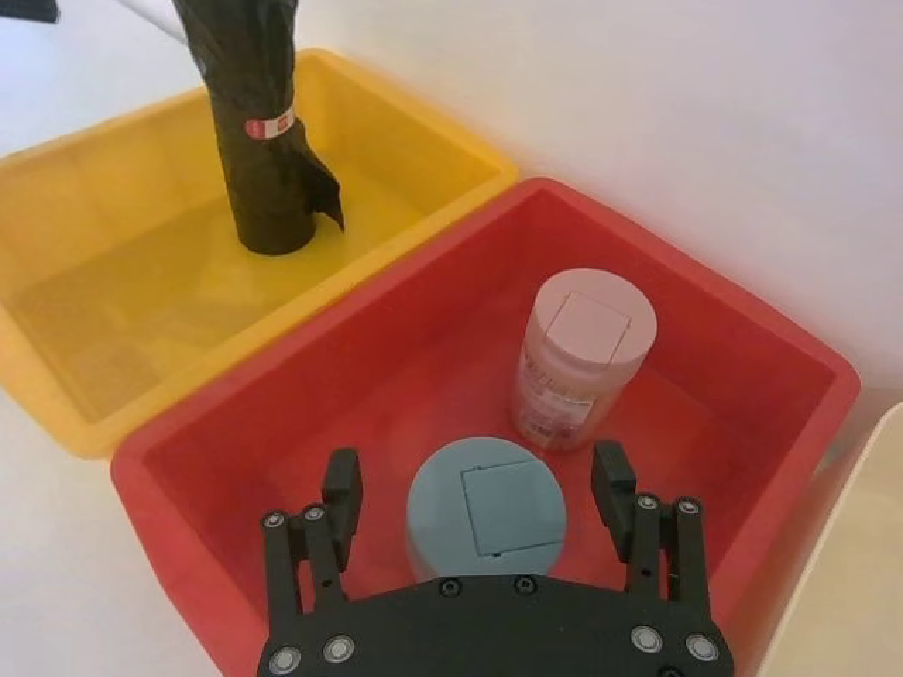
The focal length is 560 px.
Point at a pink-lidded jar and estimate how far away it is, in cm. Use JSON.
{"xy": [594, 325], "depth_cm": 21.8}
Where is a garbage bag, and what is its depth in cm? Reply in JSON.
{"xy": [280, 184], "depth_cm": 29.7}
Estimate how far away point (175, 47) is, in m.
0.47
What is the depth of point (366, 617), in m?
0.10
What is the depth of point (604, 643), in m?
0.10
